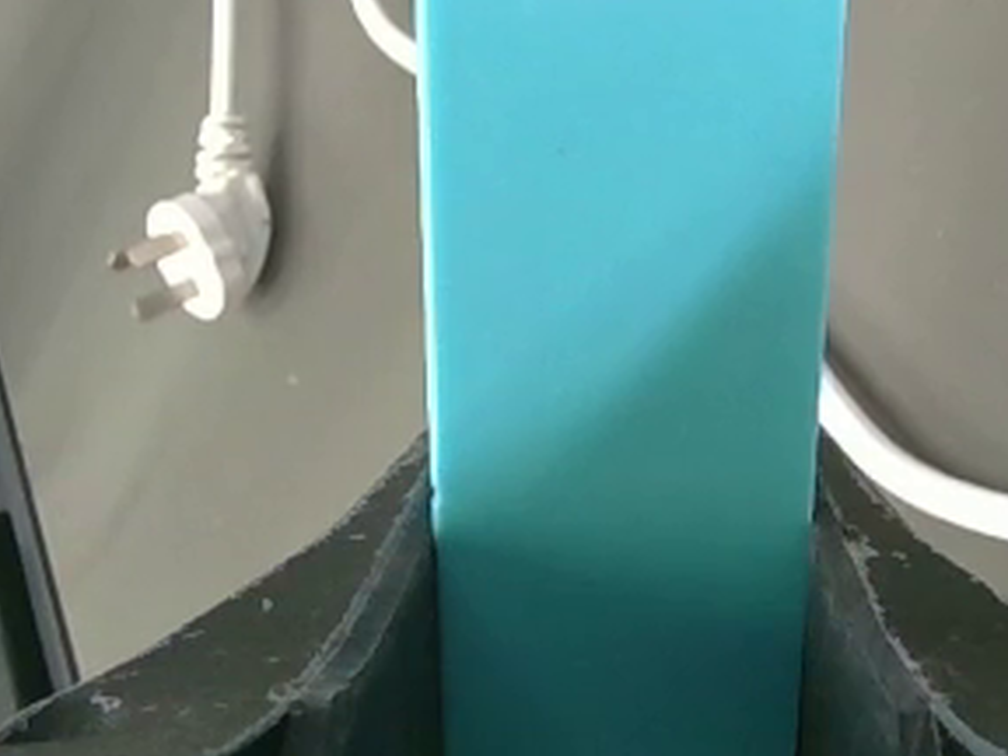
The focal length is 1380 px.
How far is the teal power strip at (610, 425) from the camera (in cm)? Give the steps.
Physical size ≈ 3.0 cm
Opposite edges: (428, 425), (817, 425)
Size in pixels = 817 − 428 = 389 px
Distance from the camera = focal length × physical size ÷ size in pixels = 1380 × 3.0 ÷ 389 = 10.6 cm
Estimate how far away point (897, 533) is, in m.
0.109
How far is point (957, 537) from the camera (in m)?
0.229
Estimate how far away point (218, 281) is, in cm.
37.6
